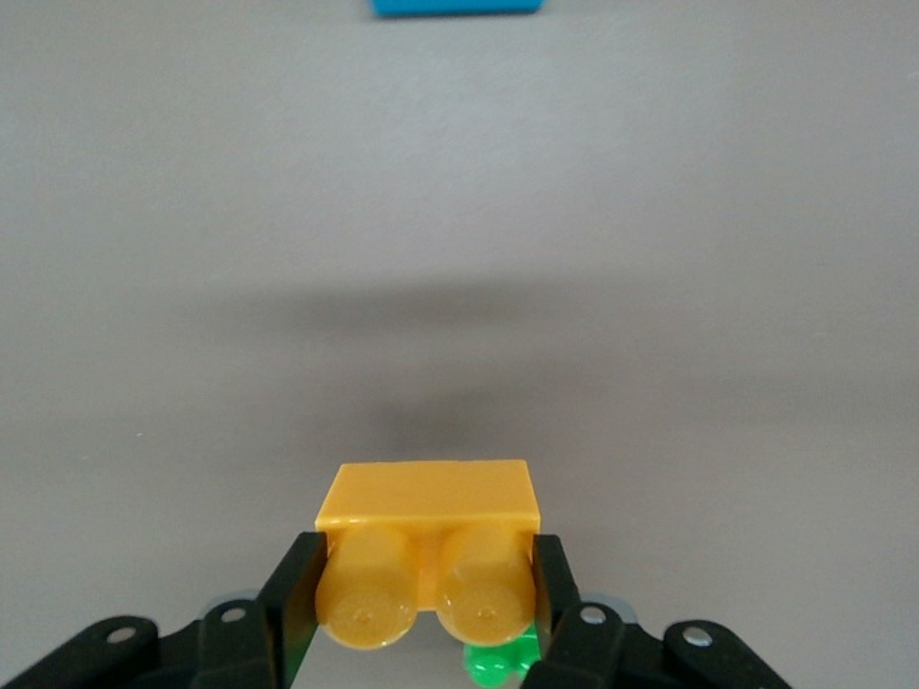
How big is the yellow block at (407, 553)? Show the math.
Actual size ≈ 5.3 cm
Edge pixels: (330, 555), (531, 552)
Size in pixels = sqrt((531 - 330)^2 + (555 - 552)^2) = 201 px
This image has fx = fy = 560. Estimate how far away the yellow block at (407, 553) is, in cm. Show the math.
Distance from the camera = focal length * actual size / size in pixels = 560 * 5.3 / 201 = 14.8 cm
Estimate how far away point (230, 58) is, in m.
0.310
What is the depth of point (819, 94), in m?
0.326
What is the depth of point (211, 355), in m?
0.356
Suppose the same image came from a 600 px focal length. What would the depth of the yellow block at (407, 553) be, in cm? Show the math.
Distance from the camera = focal length * actual size / size in pixels = 600 * 5.3 / 201 = 15.8 cm
